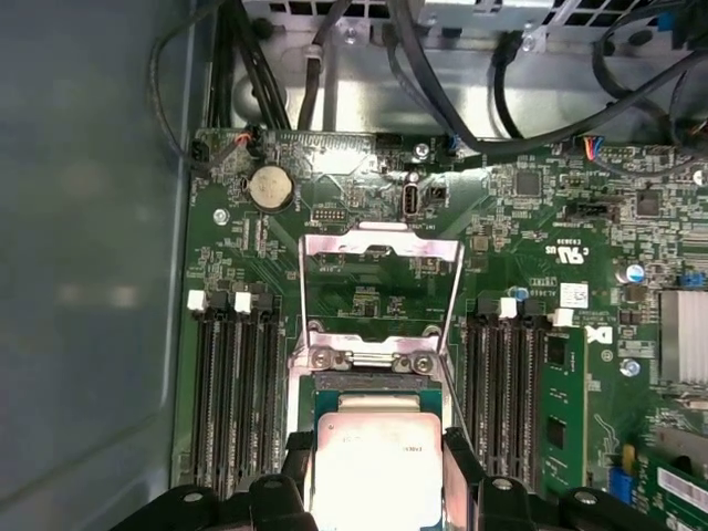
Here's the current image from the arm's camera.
The depth of the spot at [326, 198] is 21.0 cm.
Measured from the camera, the spot at [576, 167] is 21.0 cm away.
The distance from the camera to the spot at [385, 240] is 15.9 cm.
In this image, the depth of the spot at [559, 145] is roughly 21.1 cm.
The camera depth at the spot at [682, 29] is 16.7 cm.
The estimated depth of the spot at [697, 181] from the camera is 21.0 cm.
The spot at [418, 344] appears at a camera distance of 19.7 cm.
Between the spot at [385, 240] and the spot at [326, 198], the distance is 6.1 cm.
